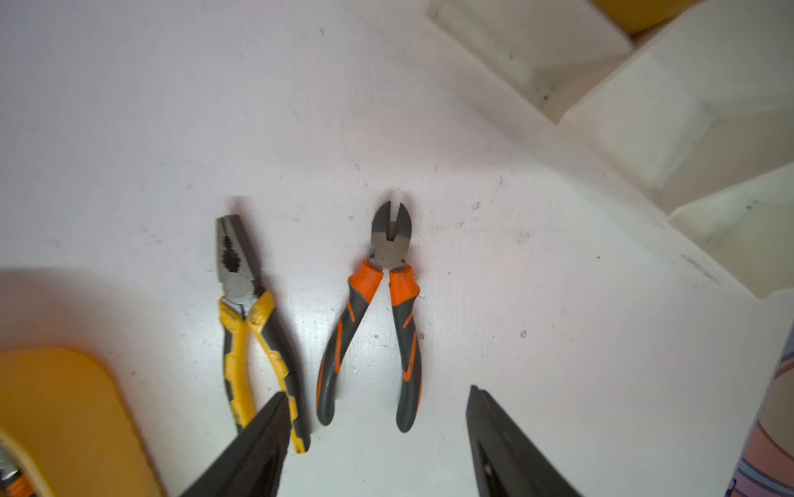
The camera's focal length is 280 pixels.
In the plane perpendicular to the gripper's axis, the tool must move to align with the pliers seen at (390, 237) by 0.001 metres right and 0.015 metres up.
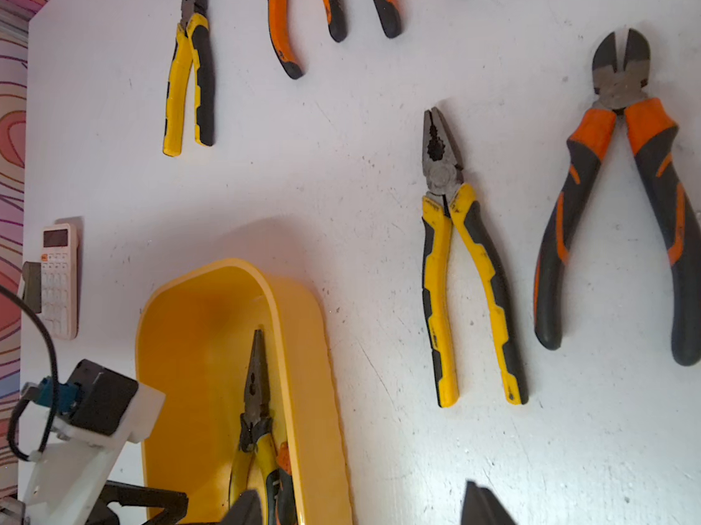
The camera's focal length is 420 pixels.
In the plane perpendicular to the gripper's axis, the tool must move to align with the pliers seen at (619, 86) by 0.126 metres right and 0.072 metres up.
